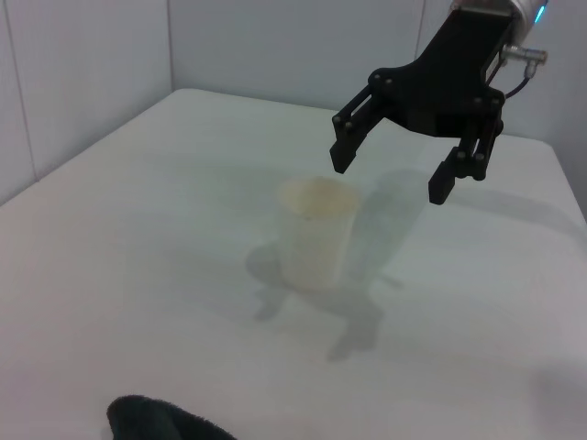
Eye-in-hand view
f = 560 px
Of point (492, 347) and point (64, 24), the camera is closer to point (492, 347).
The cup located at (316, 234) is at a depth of 44.3 cm.
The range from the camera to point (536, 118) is 84.7 cm.
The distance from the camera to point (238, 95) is 92.4 cm.
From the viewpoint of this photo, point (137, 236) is 53.4 cm away.
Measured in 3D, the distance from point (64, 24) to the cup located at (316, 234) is 39.7 cm.
